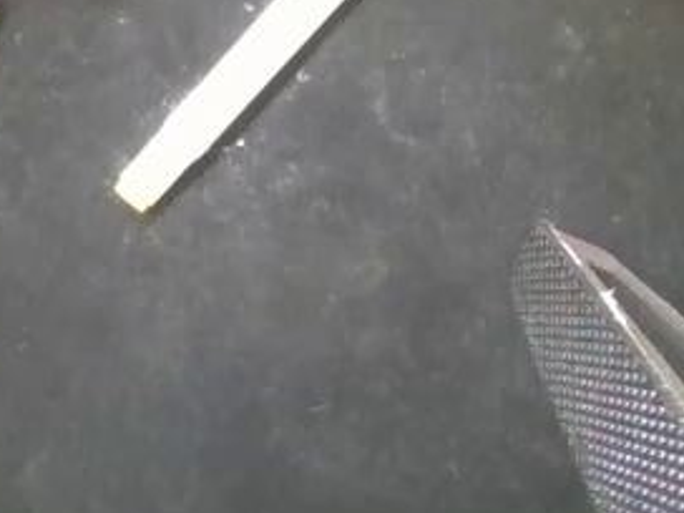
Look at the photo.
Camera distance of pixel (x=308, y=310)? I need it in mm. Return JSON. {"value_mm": 279}
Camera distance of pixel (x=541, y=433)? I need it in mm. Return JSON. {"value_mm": 259}
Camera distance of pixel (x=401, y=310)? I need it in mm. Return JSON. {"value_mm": 275}
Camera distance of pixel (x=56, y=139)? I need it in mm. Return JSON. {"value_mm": 311}
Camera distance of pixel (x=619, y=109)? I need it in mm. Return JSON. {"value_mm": 284}
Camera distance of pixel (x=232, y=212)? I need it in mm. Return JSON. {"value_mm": 292}
